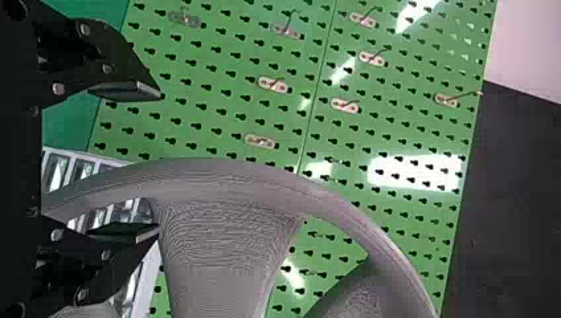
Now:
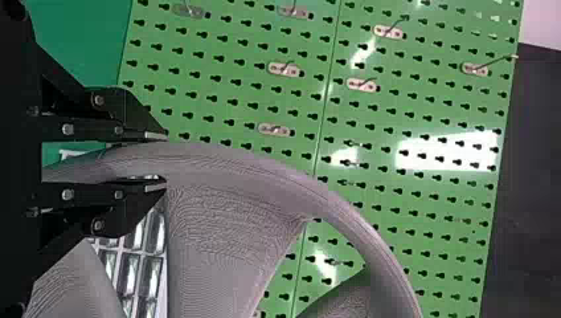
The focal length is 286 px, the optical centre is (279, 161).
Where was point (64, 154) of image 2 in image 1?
[47, 151]
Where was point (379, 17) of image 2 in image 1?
[364, 45]
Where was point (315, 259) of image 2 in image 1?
[290, 269]
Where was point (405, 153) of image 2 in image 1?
[380, 172]
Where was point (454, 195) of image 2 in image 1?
[422, 214]
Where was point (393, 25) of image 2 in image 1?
[377, 53]
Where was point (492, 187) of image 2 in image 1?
[455, 209]
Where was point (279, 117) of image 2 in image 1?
[265, 129]
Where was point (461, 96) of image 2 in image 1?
[432, 123]
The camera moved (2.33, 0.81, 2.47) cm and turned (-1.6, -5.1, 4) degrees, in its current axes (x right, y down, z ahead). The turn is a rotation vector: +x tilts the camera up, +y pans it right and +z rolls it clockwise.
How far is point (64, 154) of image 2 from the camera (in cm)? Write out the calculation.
Same point in image 1: (47, 151)
Lens distortion: small
With the camera's turn undone = (47, 151) rotated by (1.6, 5.1, -4) degrees = (86, 158)
Disparity in x = 86 − 64 = 22 px
Pixels from centre = 86 − 279 = -193 px
Depth = (focal length × move right − pixels from centre × move ahead) ÷ disparity = (286 × 2.33 − (-193) × 2.47) ÷ 22 = (666.38 − (-476.71)) ÷ 22 = 1143.09 ÷ 22 = 52.0 cm
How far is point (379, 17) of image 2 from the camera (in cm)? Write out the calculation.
Same point in image 1: (364, 45)
Lens distortion: small
With the camera's turn undone = (364, 45) rotated by (1.6, 5.1, -4) degrees = (385, 25)
Disparity in y = 25 − 17 = 8 px, too small to triangulate
Depth ≈ 73.1 cm
